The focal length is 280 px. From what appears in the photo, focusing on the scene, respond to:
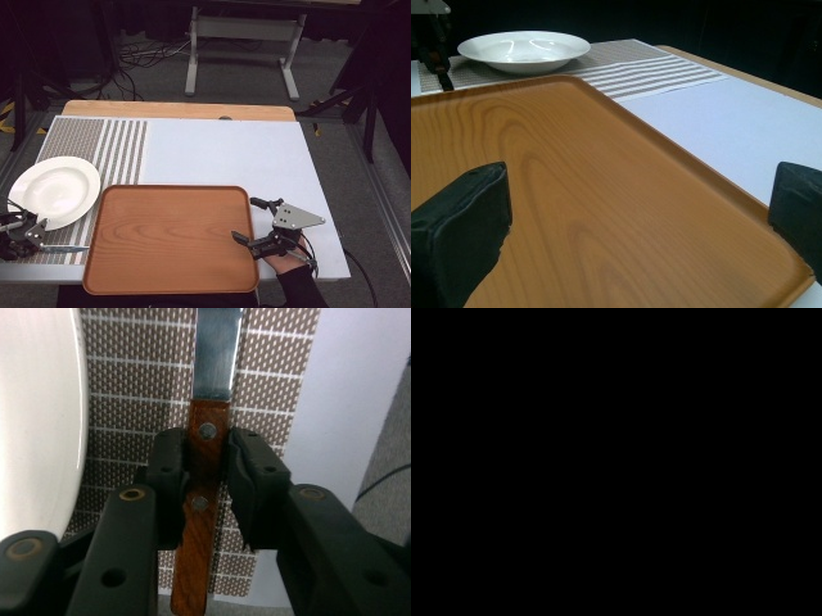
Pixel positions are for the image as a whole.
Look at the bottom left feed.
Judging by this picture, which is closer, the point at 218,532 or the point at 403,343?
the point at 403,343

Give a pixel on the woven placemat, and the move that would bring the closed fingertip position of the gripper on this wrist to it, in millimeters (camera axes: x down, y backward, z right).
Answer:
(133,390), offset (-28, 12, -29)

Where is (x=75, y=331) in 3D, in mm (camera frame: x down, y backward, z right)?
(-30, -62, -30)

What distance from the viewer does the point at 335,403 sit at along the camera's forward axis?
102mm

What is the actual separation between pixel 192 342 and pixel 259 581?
11.2 cm

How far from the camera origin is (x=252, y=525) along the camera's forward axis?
0.08 metres

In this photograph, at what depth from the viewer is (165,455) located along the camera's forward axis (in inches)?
3.22

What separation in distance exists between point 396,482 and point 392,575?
997mm

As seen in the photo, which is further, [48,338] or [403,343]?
[403,343]

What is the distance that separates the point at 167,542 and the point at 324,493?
0.145ft

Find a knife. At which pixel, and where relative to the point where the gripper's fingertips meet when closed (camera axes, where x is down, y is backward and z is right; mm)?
(204, 501), offset (12, 12, -2)

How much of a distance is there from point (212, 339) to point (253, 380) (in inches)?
0.79

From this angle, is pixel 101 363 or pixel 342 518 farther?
pixel 101 363

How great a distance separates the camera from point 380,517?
929mm

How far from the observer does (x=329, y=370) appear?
97 mm

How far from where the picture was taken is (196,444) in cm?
9.3

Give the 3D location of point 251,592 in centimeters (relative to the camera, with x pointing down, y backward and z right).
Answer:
(6.4, -13.9, 2.2)

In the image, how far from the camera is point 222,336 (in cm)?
9.1

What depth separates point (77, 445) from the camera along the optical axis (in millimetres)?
72
